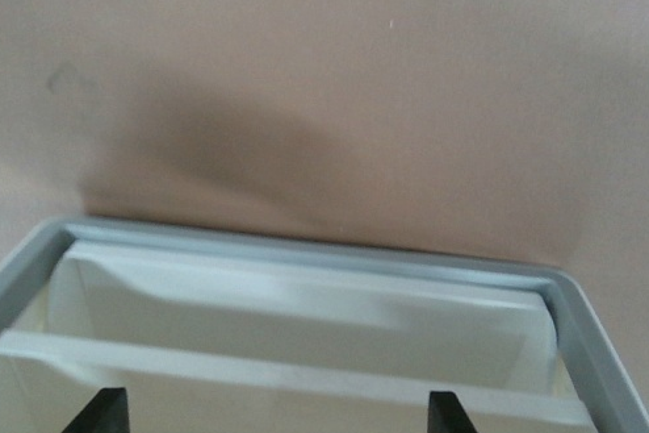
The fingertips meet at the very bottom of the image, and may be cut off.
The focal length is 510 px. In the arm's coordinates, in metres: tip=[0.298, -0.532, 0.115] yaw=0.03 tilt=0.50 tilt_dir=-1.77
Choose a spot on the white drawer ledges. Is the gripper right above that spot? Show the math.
White drawer ledges: pixel (280, 367)
Spot straight below the gripper: (317, 216)
Gap right in the picture ≈ -0.007 m
Gap up in the picture ≈ -0.022 m
Picture right, in the arm's axes = (cos(yaw), sin(yaw)) = (cos(0.03), sin(0.03)) = (1.000, 0.030)
Picture up, in the arm's axes = (-sin(yaw), cos(yaw)) = (-0.030, 1.000)
Move = gap right * picture right + gap up * picture up = -0.007 * (1.000, 0.030) + (-0.022) * (-0.030, 1.000) = (-0.006, -0.022) m
Target = tip + move = (0.298, -0.532) + (-0.006, -0.022) = (0.292, -0.554) m
Length of the move = sqrt((-0.006)^2 + (-0.022)^2) = 0.023 m
Lined up (within 0.02 m)? 0.023 >= 0.02, so no
